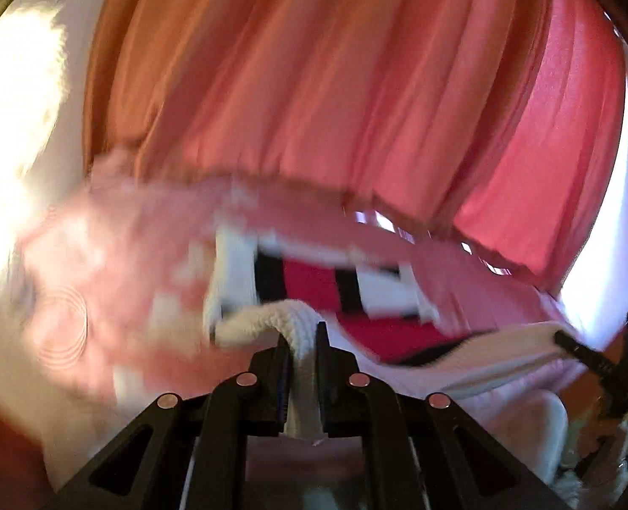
camera range to the point at 244,184:
71.3 centimetres.
the point at 278,193 distance from lens:
75.4 centimetres.
distance from camera to the point at 473,197:
83.7 centimetres.
the point at 204,256 distance from viewpoint:
46.9 centimetres.
